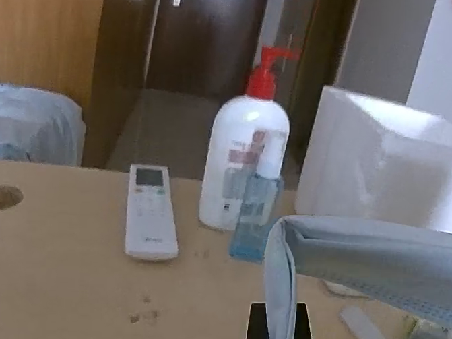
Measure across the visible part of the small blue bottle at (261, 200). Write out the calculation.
True size ~ 12.9 cm
Edges: (246, 260), (280, 133)
Apparent size = sqrt((280 - 246)**2 + (260 - 133)**2) = 131 px
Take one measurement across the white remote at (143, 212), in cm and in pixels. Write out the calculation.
True size ~ 4.8 cm
Edges: (126, 212), (172, 212)
Apparent size = 172 - 126 = 46 px
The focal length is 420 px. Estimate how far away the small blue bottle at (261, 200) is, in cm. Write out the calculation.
Distance = focal length * true size / apparent size = 420 * 12.9 / 131 = 41.4 cm
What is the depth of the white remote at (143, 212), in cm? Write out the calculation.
Distance = focal length * true size / apparent size = 420 * 4.8 / 46 = 43.8 cm
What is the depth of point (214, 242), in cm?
42.5
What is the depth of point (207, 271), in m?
0.382
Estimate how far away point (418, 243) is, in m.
0.117
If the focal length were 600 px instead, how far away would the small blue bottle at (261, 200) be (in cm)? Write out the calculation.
Distance = focal length * true size / apparent size = 600 * 12.9 / 131 = 59.1 cm
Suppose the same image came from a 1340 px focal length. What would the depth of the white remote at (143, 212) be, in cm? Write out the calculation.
Distance = focal length * true size / apparent size = 1340 * 4.8 / 46 = 139.8 cm
